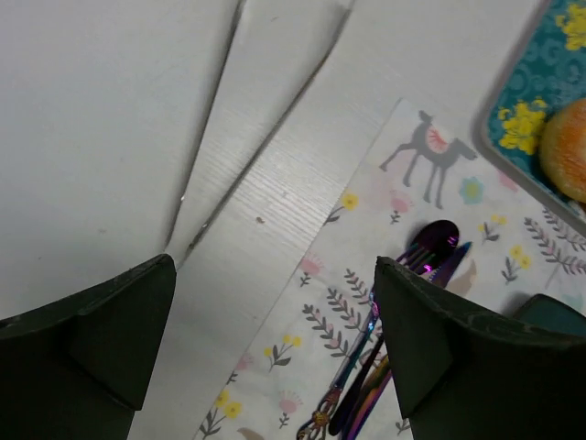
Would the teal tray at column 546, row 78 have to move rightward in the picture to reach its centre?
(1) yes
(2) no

(2) no

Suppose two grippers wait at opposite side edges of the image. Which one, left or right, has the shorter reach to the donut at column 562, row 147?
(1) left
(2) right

(2) right

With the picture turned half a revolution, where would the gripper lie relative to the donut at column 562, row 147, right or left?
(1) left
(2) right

(2) right

